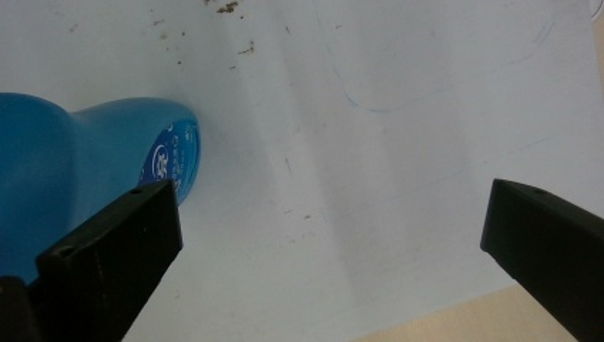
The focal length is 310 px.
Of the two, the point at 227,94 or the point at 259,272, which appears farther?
the point at 259,272

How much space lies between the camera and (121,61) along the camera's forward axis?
24.0 centimetres

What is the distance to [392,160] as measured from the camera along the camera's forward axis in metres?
0.262

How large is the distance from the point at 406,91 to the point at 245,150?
140 millimetres

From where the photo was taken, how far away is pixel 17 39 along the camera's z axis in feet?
0.770

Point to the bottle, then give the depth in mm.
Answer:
(77, 163), 108 mm

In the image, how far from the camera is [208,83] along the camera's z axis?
24.5cm

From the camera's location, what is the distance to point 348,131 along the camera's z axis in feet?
0.842

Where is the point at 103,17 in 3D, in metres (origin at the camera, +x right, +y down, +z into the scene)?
(-0.150, -0.116, 0.233)

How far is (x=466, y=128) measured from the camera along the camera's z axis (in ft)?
0.847

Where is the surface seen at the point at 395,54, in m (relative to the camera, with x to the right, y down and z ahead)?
(0.074, -0.092, 0.245)

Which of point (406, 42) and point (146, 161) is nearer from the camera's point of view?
point (146, 161)

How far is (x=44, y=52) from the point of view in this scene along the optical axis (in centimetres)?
23.7

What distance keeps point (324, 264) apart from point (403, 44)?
0.647ft

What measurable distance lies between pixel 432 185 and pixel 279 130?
139 mm

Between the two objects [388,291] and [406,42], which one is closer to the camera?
[406,42]

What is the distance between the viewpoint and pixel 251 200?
0.266 m

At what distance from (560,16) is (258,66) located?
0.788ft
